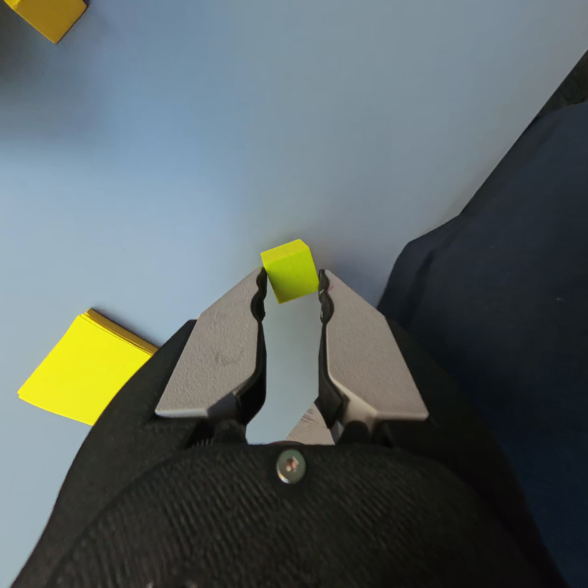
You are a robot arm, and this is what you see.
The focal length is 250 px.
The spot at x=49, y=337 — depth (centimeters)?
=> 17.2 centimeters
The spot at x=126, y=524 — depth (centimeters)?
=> 4.2 centimeters
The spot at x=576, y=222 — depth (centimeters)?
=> 11.5 centimeters
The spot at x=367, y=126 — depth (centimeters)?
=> 16.2 centimeters
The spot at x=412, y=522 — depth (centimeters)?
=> 4.3 centimeters
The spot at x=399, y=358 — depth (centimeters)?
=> 7.8 centimeters
